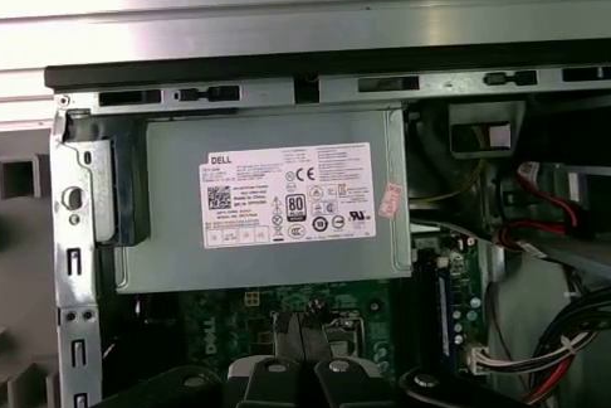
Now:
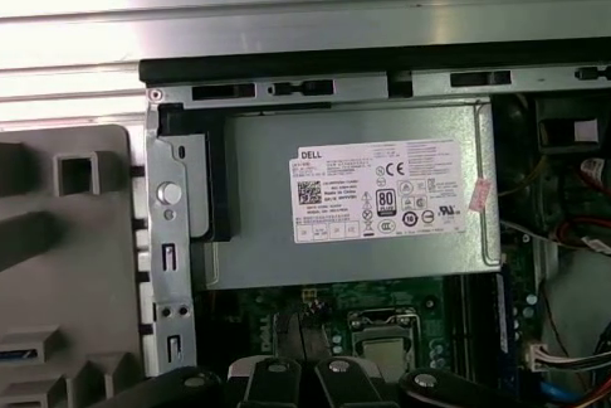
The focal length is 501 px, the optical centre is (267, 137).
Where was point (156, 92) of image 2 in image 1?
[64, 98]
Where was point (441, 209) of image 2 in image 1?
[352, 214]
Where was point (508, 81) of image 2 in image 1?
[416, 86]
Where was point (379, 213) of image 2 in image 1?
[288, 218]
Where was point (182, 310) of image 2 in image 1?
[87, 314]
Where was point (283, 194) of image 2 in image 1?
[193, 199]
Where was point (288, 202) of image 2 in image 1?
[198, 207]
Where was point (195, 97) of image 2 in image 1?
[102, 103]
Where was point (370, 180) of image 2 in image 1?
[280, 185]
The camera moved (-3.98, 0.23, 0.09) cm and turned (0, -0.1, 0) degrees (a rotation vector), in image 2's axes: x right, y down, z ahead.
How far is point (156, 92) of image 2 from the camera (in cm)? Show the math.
In image 1: (64, 98)
Lens distortion: small
With the camera's turn undone = (64, 98) rotated by (0, 0.1, 0) degrees = (65, 98)
Shift in x = 65 - 156 = -91 px
Pixels from centre = 65 - 267 = -202 px
Depth = (focal length * move right - pixels from centre * move ahead) / shift = (501 * (-3.98) - (-202) * 0.09) / (-91) = (-1993.98 - (-18.18)) / (-91) = -1975.8 / (-91) = 21.7 cm
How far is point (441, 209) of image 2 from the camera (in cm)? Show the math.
In image 1: (352, 214)
Lens distortion: small
With the camera's turn undone = (352, 214) rotated by (0, 0.1, 0) degrees = (353, 214)
Shift in x = 353 - 441 = -88 px
Pixels from centre = 353 - 267 = 86 px
Depth = (focal length * move right - pixels from centre * move ahead) / shift = (501 * (-3.98) - 86 * 0.09) / (-88) = (-1993.98 - 7.74) / (-88) = -2001.72 / (-88) = 22.7 cm
